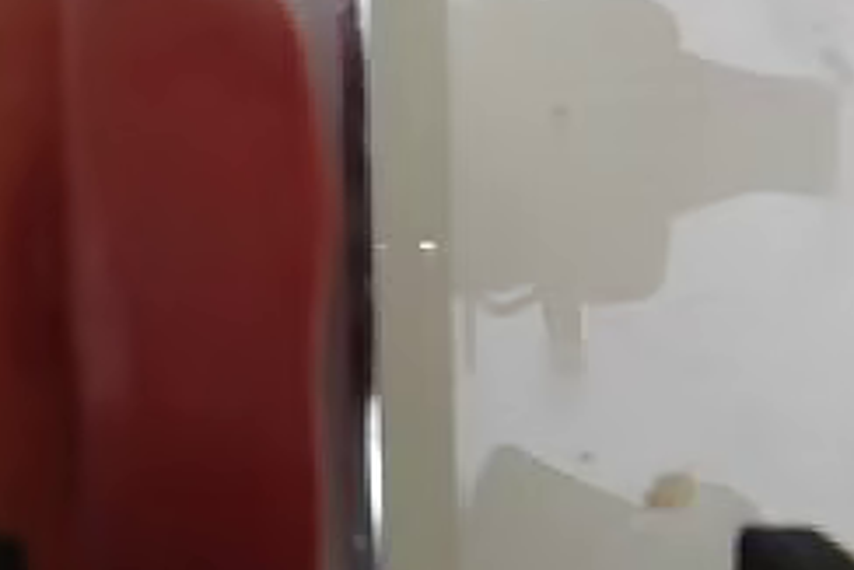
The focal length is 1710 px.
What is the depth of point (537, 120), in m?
0.173
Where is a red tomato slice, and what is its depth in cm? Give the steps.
Position in the image: (197, 155)
Edge pixels: (84, 450), (318, 442)
Size in the image = √((318 − 84)² + (450 − 442)²) = 234 px
Physical size ≈ 1.5 cm
Distance from the camera = focal length × physical size ÷ size in the image = 1710 × 1.5 ÷ 234 = 11.0 cm
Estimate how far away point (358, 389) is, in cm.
17.8
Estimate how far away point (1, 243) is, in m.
0.123
